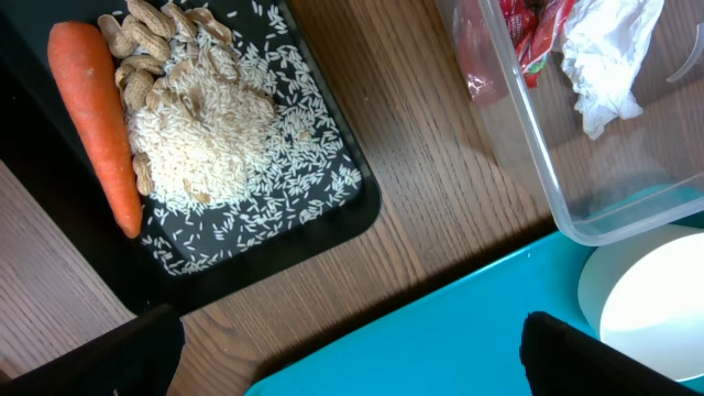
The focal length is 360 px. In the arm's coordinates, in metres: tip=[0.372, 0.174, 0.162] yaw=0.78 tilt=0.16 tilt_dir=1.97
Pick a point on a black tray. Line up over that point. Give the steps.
Black tray: pixel (42, 154)
Spot straight below the gripper: (338, 176)
Offset right in the image ≈ -0.187 m
Offset up in the image ≈ 0.018 m
Image right, in the arm's axes = (cos(yaw), sin(yaw)) = (cos(0.78), sin(0.78)) = (0.711, 0.703)
Image up, in the arm's axes = (-sin(yaw), cos(yaw)) = (-0.703, 0.711)
Move = offset right × image right + offset up × image up = -0.187 × (0.711, 0.703) + 0.018 × (-0.703, 0.711) = (-0.146, -0.119) m
New position = tip + move = (0.372, 0.174) + (-0.146, -0.119) = (0.226, 0.055) m
Length of the move = √((-0.146)² + (-0.119)²) = 0.188 m
Lined up before the move (within 0.02 m)? 0.188 ≥ 0.02, so no
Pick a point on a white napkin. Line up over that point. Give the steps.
White napkin: pixel (609, 25)
Spot straight below the gripper: (338, 176)
Offset right in the image ≈ 0.156 m
Offset up in the image ≈ 0.095 m
Image right, in the arm's axes = (cos(yaw), sin(yaw)) = (cos(0.78), sin(0.78)) = (0.711, 0.703)
Image up, in the arm's axes = (-sin(yaw), cos(yaw)) = (-0.703, 0.711)
Move = offset right × image right + offset up × image up = 0.156 × (0.711, 0.703) + 0.095 × (-0.703, 0.711) = (0.044, 0.177) m
New position = tip + move = (0.372, 0.174) + (0.044, 0.177) = (0.416, 0.351) m
Length of the move = √(0.044² + 0.177²) = 0.182 m
Lined up before the move (within 0.02 m)? 0.182 ≥ 0.02, so no
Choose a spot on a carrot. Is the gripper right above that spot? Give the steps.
Carrot: pixel (81, 65)
Spot straight below the gripper: (338, 176)
Offset right in the image ≈ -0.144 m
Offset up in the image ≈ 0.071 m
Image right, in the arm's axes = (cos(yaw), sin(yaw)) = (cos(0.78), sin(0.78)) = (0.711, 0.703)
Image up, in the arm's axes = (-sin(yaw), cos(yaw)) = (-0.703, 0.711)
Move = offset right × image right + offset up × image up = -0.144 × (0.711, 0.703) + 0.071 × (-0.703, 0.711) = (-0.152, -0.051) m
New position = tip + move = (0.372, 0.174) + (-0.152, -0.051) = (0.220, 0.123) m
Length of the move = √((-0.152)² + (-0.051)²) = 0.160 m
Lined up (within 0.02 m)? 0.160 ≥ 0.02, so no
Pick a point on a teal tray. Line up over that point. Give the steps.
Teal tray: pixel (438, 350)
Spot straight below the gripper: (338, 176)
Offset right in the image ≈ 0.085 m
Offset up in the image ≈ -0.154 m
Image right, in the arm's axes = (cos(yaw), sin(yaw)) = (cos(0.78), sin(0.78)) = (0.711, 0.703)
Image up, in the arm's axes = (-sin(yaw), cos(yaw)) = (-0.703, 0.711)
Move = offset right × image right + offset up × image up = 0.085 × (0.711, 0.703) + (-0.154) × (-0.703, 0.711) = (0.169, -0.050) m
New position = tip + move = (0.372, 0.174) + (0.169, -0.050) = (0.541, 0.124) m
Length of the move = √(0.169² + (-0.050)²) = 0.176 m
Lined up before the move (within 0.02 m)? 0.176 ≥ 0.02, so no
